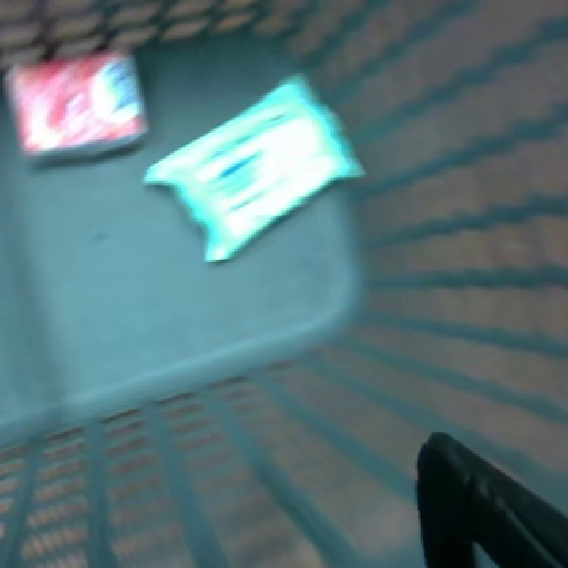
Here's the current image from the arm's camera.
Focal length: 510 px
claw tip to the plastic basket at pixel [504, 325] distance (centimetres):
21.8
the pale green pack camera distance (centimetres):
34.0
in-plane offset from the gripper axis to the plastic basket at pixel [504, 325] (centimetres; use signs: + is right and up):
14.7, -5.8
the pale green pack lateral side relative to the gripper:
right
